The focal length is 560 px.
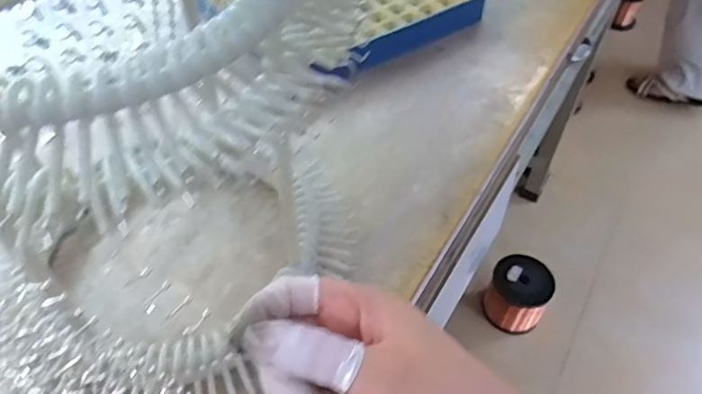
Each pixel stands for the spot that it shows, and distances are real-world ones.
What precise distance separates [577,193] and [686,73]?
0.945 meters

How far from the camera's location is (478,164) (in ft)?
1.567

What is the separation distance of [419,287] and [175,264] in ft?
0.591

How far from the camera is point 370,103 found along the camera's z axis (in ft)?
1.784

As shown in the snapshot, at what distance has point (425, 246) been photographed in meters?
0.426

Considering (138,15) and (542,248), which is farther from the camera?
(542,248)

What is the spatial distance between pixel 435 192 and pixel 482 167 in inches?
2.00

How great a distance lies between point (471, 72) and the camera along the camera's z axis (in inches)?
22.71

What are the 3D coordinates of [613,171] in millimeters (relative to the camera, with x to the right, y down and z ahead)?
(630, -62, 1334)

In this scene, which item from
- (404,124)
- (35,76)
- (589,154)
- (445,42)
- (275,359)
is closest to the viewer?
(275,359)

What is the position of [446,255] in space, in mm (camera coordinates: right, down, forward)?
(73, 45, 423)

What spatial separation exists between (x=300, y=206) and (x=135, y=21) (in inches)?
7.34

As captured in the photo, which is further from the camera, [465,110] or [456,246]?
[465,110]

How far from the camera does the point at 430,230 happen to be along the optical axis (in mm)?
437

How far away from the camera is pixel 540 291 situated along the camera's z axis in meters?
1.105

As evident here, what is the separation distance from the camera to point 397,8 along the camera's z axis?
61.6cm

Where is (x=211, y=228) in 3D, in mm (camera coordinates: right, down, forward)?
(-109, 25, 434)

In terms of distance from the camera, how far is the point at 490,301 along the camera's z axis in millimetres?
1165

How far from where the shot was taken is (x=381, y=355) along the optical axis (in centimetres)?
21.9

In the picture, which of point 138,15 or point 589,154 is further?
point 589,154

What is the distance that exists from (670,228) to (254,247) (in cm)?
120.2

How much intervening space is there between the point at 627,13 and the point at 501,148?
6.549ft

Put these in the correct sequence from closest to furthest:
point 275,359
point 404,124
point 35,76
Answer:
point 275,359 → point 35,76 → point 404,124
